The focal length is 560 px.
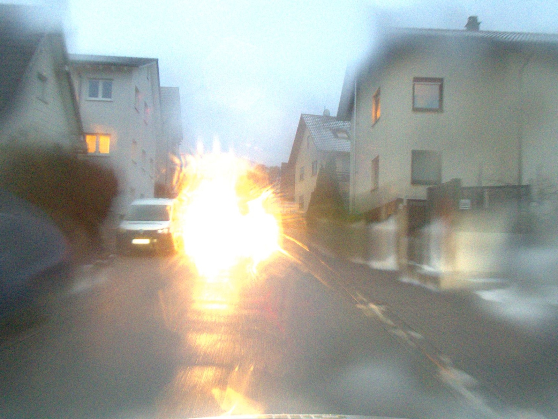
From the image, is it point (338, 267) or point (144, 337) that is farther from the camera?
point (338, 267)

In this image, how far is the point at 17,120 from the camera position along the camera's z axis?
756 inches

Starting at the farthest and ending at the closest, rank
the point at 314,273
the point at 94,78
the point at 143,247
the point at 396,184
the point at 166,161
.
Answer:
the point at 166,161 → the point at 94,78 → the point at 396,184 → the point at 143,247 → the point at 314,273

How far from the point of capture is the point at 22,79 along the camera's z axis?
18642 mm

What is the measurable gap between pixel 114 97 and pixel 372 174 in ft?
49.2

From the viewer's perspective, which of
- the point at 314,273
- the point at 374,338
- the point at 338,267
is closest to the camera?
the point at 374,338

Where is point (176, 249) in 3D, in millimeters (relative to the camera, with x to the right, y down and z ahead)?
(-3240, 1192, 17791)

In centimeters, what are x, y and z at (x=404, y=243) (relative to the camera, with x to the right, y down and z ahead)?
(421, 110, 1904)

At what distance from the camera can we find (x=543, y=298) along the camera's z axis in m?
9.03

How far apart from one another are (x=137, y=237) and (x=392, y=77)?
38.1 ft

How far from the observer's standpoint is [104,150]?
30.7 m

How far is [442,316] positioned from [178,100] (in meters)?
58.8

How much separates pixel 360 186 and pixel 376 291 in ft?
60.1

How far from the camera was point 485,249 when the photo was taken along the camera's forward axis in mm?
13229

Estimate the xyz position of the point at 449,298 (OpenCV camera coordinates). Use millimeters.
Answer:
(2824, 1405, 9373)

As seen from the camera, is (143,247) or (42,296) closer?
(42,296)

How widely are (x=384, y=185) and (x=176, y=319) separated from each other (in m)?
15.7

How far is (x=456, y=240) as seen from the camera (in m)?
13.3

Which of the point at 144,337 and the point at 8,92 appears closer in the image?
the point at 144,337

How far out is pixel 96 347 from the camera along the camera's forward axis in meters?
6.32

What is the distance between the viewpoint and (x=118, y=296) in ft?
33.4

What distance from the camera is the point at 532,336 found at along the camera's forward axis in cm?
675

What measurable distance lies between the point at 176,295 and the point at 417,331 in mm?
4586
